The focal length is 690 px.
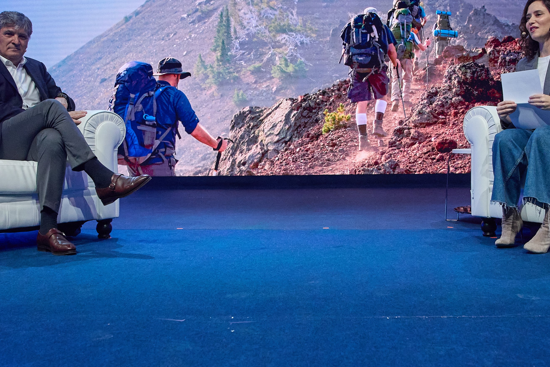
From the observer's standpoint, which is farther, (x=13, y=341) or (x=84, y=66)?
(x=84, y=66)

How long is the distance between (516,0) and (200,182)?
359 centimetres

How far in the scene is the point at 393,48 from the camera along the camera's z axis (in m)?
6.64

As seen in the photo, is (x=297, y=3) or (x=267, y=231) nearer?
(x=267, y=231)

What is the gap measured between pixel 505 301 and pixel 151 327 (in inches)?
39.9

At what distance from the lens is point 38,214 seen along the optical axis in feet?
10.8

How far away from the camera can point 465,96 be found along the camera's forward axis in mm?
6694

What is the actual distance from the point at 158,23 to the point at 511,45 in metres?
3.52

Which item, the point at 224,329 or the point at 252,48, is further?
the point at 252,48

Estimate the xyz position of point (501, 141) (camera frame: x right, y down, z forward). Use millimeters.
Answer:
(1003, -188, 2987)

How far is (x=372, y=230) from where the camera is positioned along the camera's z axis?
358 cm

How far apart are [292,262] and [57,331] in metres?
1.13

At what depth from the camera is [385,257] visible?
2.78 m

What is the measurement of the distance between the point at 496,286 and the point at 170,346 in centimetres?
111

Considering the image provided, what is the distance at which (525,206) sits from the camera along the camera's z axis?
3052 mm

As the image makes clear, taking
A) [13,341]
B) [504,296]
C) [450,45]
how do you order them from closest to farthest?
[13,341] < [504,296] < [450,45]

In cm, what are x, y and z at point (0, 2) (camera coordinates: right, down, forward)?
(-275, -182, 700)

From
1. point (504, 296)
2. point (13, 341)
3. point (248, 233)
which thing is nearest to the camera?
point (13, 341)

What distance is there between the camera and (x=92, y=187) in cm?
349

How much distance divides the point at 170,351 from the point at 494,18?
5.94m

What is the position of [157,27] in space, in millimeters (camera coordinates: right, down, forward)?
(-1183, -1571, 6963)

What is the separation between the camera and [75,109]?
20.2 ft

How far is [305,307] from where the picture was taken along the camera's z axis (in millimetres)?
1982
